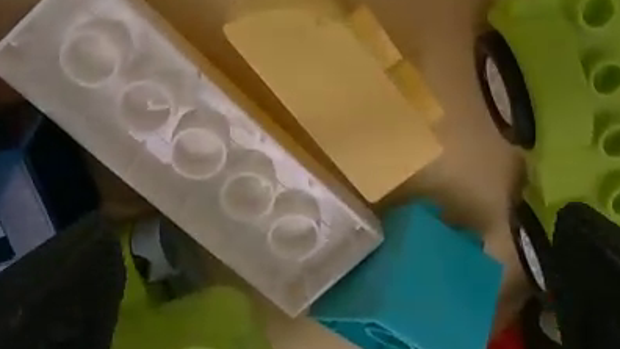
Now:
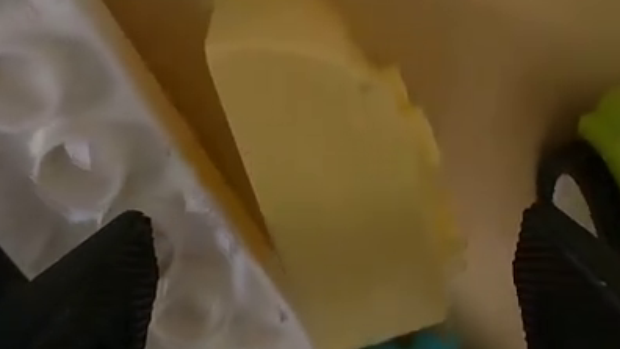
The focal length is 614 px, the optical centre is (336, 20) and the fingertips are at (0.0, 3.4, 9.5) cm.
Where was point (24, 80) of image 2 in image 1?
[95, 51]
